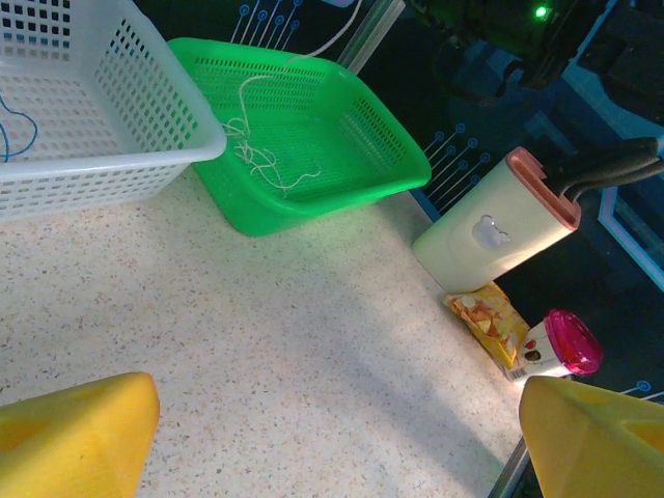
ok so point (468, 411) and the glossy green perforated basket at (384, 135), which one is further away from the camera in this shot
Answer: The glossy green perforated basket at (384, 135)
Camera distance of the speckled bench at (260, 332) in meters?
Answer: 0.409 m
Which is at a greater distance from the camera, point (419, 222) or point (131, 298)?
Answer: Point (419, 222)
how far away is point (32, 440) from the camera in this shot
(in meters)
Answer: 0.064 m
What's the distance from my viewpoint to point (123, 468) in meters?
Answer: 0.081 m
